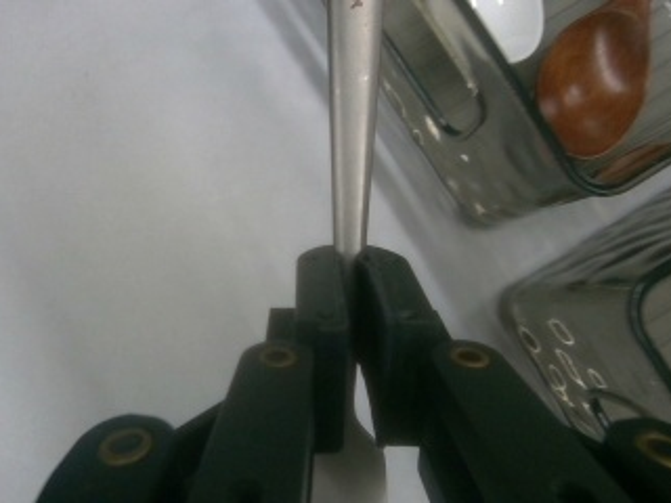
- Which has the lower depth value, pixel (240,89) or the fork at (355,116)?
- It looks like the fork at (355,116) is nearer.
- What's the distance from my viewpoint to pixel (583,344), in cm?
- I'd say 14.2 cm.
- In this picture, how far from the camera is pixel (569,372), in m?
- Estimated at 0.161 m.
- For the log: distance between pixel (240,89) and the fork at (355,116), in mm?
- Straight line: 121 mm.
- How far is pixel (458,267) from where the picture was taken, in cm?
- Close to 18.7 cm.
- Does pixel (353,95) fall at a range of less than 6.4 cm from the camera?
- No
